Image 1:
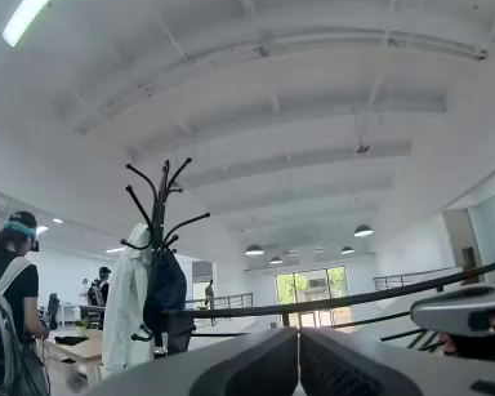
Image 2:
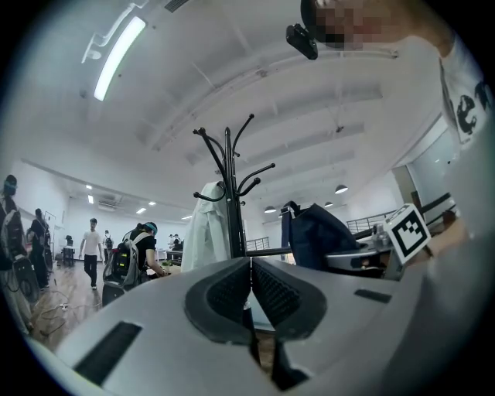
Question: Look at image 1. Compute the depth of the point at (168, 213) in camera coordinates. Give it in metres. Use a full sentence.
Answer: The photo places the point at (168, 213) at a depth of 4.33 m.

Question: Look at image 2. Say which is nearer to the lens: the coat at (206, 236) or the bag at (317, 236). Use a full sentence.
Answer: Of the coat at (206, 236) and the bag at (317, 236), the lower depth value goes to the bag.

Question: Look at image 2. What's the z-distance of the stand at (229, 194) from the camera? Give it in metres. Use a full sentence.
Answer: The stand at (229, 194) has a depth from the camera of 0.41 m.

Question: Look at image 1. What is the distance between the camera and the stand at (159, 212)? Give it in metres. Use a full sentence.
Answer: The distance from the camera to the stand at (159, 212) is 0.78 m.

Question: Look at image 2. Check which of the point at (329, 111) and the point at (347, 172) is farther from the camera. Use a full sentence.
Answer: Looking at the point at (329, 111) and the point at (347, 172), the one further back is the point at (347, 172).

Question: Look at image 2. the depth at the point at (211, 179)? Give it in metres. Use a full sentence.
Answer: The point at (211, 179) lies at roughly 4.07 m from the camera.

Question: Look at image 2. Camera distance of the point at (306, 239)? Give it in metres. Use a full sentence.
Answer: The point at (306, 239) has a depth from the camera of 0.20 m.

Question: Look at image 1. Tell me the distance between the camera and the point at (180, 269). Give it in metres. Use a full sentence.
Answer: As far as I can tell, the point at (180, 269) is 0.64 m from the camera.

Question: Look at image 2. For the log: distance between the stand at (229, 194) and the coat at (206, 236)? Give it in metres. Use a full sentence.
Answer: The coat at (206, 236) lies at a distance from the stand at (229, 194) of about 0.20 m.

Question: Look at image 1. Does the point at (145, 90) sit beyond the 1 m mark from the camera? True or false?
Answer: True

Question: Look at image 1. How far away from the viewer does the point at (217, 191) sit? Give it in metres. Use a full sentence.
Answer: The distance from the camera to the point at (217, 191) is 4.82 m.

